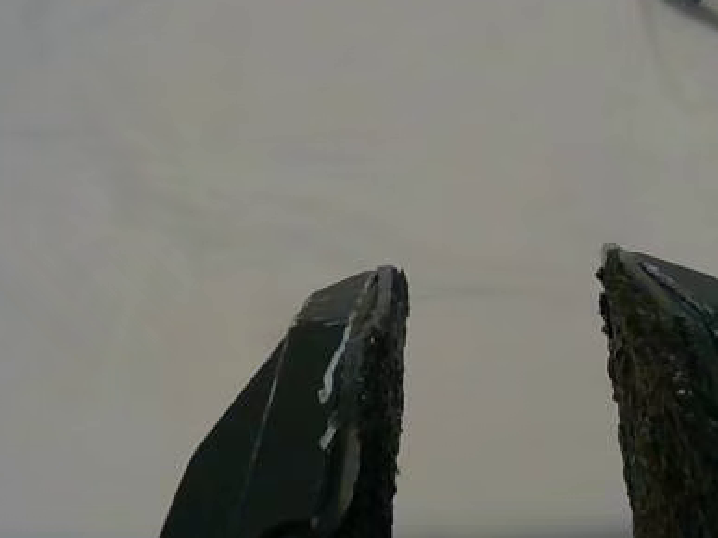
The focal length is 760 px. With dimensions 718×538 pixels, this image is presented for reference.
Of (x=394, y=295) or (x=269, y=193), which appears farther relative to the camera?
(x=269, y=193)

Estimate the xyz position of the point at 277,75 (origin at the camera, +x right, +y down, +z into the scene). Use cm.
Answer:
(-5.9, -13.9, 54.3)

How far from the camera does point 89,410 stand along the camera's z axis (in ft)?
1.370

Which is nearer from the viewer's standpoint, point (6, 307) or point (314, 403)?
point (314, 403)

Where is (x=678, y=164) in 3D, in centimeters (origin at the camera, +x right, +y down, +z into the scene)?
(20.0, -6.5, 45.7)

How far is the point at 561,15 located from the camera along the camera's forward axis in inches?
21.59

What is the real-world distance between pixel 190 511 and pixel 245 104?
48.5 cm

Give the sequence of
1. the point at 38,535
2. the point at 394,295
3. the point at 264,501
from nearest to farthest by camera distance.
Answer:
the point at 264,501, the point at 394,295, the point at 38,535

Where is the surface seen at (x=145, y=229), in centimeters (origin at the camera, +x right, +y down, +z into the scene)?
(-13.0, -2.5, 47.9)

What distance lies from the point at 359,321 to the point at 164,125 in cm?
47.5

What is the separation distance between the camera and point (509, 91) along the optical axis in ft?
1.668

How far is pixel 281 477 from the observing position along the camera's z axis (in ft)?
0.216

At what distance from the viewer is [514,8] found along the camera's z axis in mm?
559

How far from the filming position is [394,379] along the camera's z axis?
98 mm

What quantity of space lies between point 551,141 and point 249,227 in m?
0.199

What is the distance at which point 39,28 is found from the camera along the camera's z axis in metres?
0.618

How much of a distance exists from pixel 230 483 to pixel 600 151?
445mm

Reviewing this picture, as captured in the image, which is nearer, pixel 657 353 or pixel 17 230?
pixel 657 353

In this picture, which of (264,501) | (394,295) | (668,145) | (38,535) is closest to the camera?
(264,501)

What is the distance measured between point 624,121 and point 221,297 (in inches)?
10.99

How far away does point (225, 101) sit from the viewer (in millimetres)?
533

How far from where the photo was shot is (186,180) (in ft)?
1.627

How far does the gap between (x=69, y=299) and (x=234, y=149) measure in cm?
13.7
